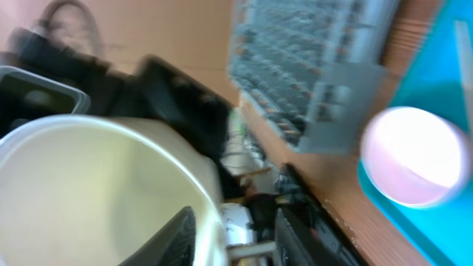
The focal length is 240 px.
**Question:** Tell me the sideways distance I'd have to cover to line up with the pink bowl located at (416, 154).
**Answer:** 9.5 inches to the right to line up with the pink bowl.

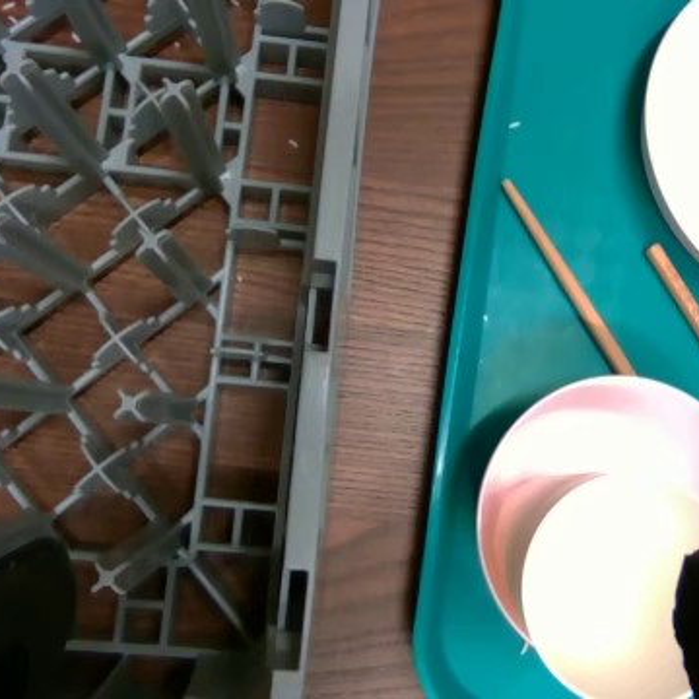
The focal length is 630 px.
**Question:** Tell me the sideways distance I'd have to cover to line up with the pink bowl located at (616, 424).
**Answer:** 4.1 inches to the right to line up with the pink bowl located at (616, 424).

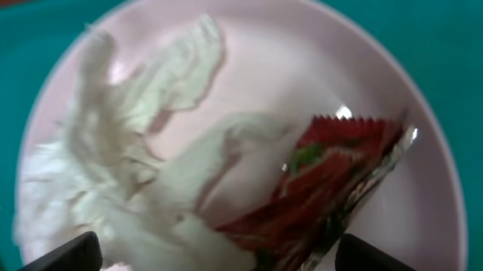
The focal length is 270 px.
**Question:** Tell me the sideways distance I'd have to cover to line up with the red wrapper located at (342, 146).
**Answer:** 1.8 inches to the right to line up with the red wrapper located at (342, 146).

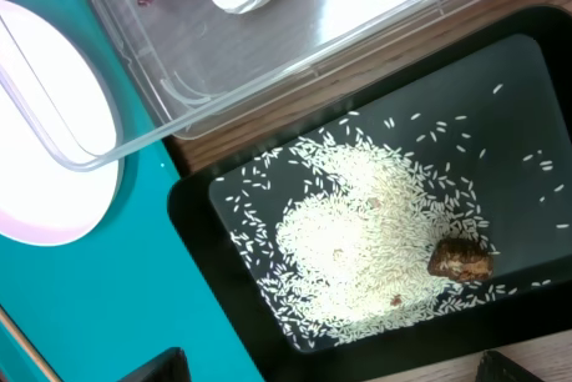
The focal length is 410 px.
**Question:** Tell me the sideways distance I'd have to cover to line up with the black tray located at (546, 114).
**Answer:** 5.2 inches to the right to line up with the black tray located at (546, 114).

